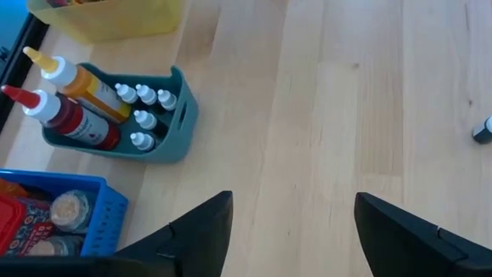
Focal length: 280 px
### Which side of the frame, right or left, is free of the yellow tray seen at x=109, y=19?
A) right B) left
A

### If the robot turned its wrist camera as little as possible so that the yellow tray seen at x=109, y=19 just slipped out of view, would it turn right or left?
A) left B) right
B

### After rotating the picture half a turn, is the bottle seen at x=62, y=115 on the right or left of the white cap seen at x=143, y=140?
A) right B) left
A

### Suppose a bug flipped the camera feed horizontally. Would the bottle seen at x=62, y=115 then show up to the right or left of the white cap seen at x=143, y=140?
A) right B) left
A

